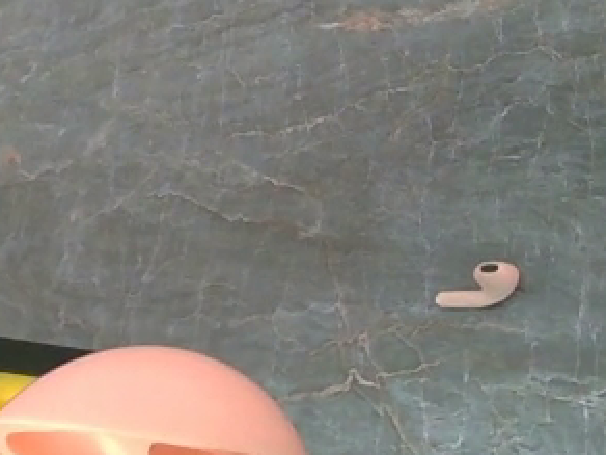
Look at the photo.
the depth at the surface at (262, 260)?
approx. 36.7 cm
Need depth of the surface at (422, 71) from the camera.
approx. 35.5 cm
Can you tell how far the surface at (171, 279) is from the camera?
approx. 39.1 cm
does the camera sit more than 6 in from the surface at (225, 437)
no
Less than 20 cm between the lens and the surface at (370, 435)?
no
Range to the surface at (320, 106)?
approx. 37.7 cm
